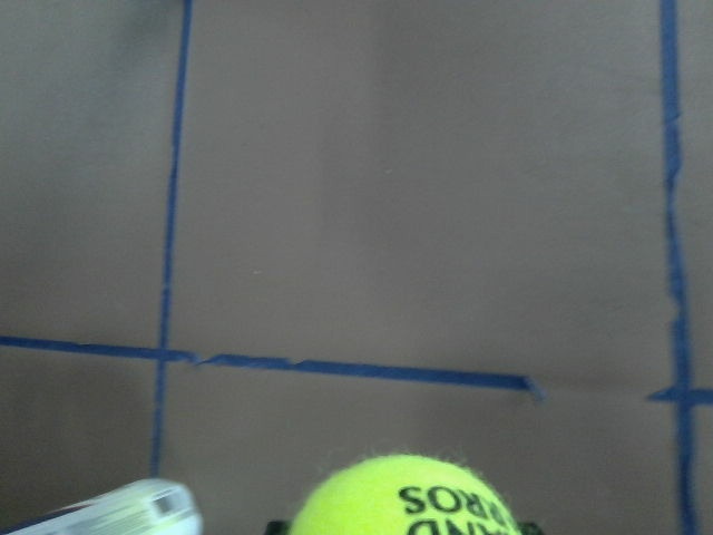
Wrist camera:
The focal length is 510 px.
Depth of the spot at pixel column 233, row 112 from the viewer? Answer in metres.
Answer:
0.460m
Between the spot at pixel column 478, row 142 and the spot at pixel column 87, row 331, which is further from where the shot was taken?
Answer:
the spot at pixel column 87, row 331
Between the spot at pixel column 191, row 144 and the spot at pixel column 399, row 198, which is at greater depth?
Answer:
the spot at pixel column 191, row 144
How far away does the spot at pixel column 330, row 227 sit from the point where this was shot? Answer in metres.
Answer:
0.411m
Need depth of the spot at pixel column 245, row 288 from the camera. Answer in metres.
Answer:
0.432m
